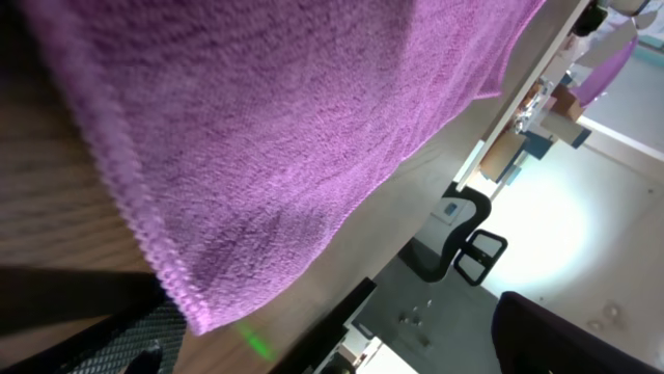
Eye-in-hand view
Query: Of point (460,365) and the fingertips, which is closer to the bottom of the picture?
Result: point (460,365)
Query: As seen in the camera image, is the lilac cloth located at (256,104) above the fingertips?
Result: yes
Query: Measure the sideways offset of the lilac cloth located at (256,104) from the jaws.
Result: 1.6 centimeters left
